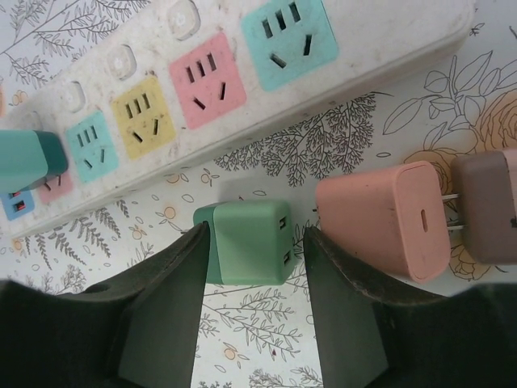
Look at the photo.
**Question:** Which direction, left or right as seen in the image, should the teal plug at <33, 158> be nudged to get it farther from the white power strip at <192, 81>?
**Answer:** Left

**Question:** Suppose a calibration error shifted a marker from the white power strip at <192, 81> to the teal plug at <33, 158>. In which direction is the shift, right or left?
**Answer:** Left

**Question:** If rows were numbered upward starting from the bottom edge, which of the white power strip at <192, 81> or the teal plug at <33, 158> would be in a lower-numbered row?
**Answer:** The teal plug

